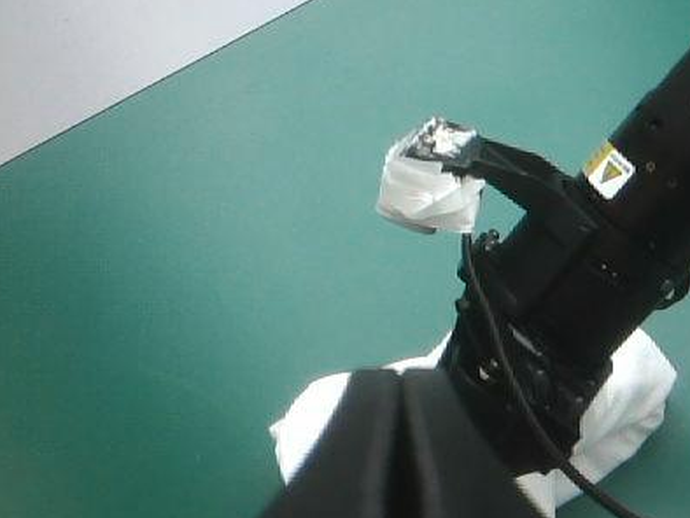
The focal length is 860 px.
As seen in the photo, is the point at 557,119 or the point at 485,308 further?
the point at 557,119

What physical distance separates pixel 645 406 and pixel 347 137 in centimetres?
28.2

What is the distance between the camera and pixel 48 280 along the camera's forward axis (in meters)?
0.624

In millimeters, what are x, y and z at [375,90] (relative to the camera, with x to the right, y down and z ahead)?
(23, -128, 649)

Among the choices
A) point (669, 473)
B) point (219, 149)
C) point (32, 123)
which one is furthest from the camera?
point (32, 123)

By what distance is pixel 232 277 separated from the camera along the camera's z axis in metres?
0.595

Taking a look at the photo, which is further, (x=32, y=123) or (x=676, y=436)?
(x=32, y=123)

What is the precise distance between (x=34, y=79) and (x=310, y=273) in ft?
5.300

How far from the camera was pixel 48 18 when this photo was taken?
208.1 centimetres

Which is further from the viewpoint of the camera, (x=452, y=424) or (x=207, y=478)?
(x=207, y=478)

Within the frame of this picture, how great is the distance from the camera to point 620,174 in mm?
341

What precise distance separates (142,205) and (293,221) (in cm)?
11.6

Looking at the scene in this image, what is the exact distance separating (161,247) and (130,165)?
82mm

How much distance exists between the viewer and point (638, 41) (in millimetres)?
623

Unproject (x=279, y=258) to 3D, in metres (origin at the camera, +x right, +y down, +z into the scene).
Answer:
(-0.045, -0.001, 0.595)

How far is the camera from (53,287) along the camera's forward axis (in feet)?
2.035

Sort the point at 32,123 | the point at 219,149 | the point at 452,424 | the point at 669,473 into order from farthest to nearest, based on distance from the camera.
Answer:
the point at 32,123, the point at 219,149, the point at 669,473, the point at 452,424

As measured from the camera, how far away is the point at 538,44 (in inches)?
25.18

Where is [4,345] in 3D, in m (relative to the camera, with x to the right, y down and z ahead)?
(-0.227, 0.057, 0.605)

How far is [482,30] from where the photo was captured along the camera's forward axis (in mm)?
657

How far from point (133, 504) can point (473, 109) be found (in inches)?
13.62

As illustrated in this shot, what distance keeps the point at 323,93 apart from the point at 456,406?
22.64 inches

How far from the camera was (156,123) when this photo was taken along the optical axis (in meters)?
0.676
